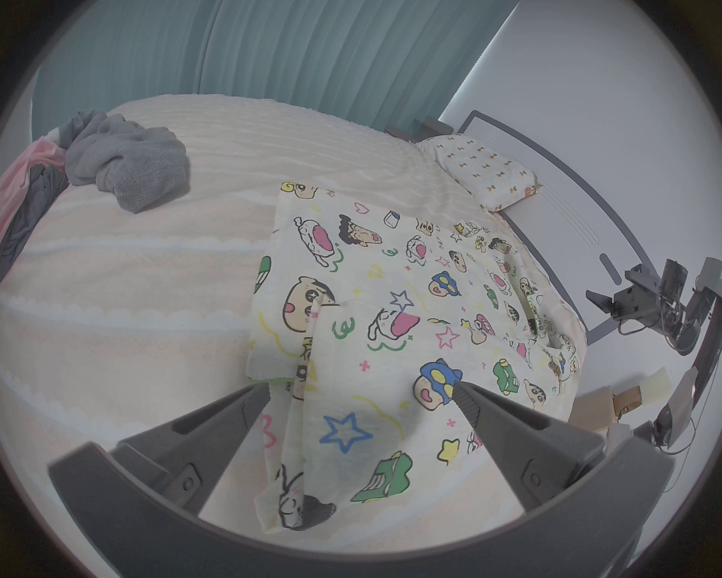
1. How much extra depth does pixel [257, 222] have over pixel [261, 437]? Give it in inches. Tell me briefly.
3.6 inches behind.
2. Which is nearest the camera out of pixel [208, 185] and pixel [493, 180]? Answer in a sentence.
Pixel [208, 185] is closest.
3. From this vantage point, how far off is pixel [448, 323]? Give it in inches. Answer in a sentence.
That's 7.8 inches.
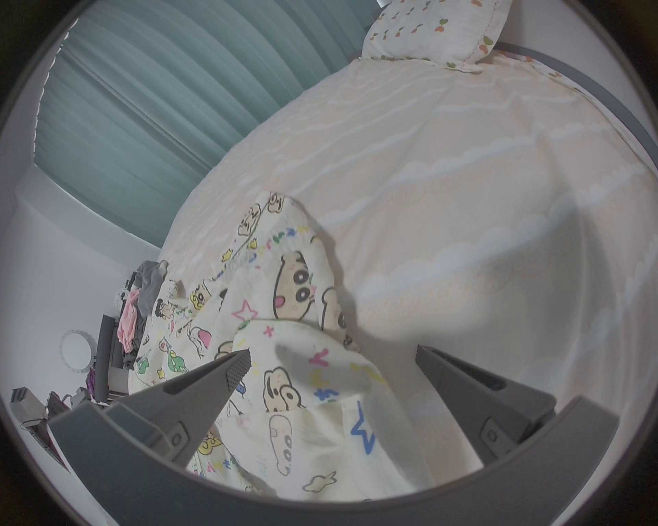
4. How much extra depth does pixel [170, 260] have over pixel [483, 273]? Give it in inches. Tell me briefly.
18.8 inches behind.
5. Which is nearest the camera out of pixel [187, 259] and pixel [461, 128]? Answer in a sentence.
Pixel [461, 128] is closest.
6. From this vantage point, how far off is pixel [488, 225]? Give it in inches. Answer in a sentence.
That's 3.3 inches.
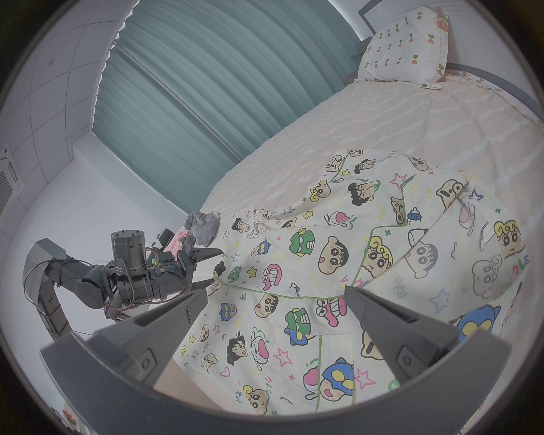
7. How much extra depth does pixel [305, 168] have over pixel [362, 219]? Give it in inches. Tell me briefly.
8.6 inches behind.
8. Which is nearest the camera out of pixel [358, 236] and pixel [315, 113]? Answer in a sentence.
Pixel [358, 236] is closest.
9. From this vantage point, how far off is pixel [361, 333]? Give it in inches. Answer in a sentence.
That's 4.4 inches.
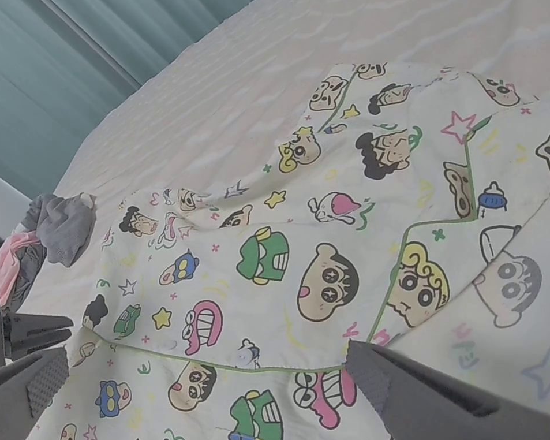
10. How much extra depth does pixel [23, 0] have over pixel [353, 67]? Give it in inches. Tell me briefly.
23.6 inches behind.
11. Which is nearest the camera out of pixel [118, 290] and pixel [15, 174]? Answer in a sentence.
Pixel [118, 290] is closest.
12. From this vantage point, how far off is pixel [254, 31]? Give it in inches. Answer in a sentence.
That's 27.4 inches.
